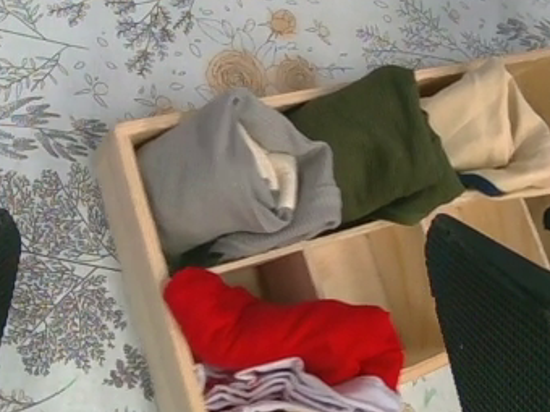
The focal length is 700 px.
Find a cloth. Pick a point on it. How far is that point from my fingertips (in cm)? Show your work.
Where the fingertips would meet: pixel (224, 226), depth ≈ 14.9 cm
Cloth: pixel (395, 178), depth ≈ 35.5 cm
Forward = object depth − fingertip depth = 35.5 − 14.9 = 20.6 cm
Right of the fingertips ≈ 8.4 cm
Down from the fingertips ≈ 0.1 cm
Straight-line distance = √(forward² + right² + down²) = √(20.6² + 8.4² + 0.1²) = 22.2 cm
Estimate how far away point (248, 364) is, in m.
0.31
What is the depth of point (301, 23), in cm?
45.9
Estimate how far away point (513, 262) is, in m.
0.11
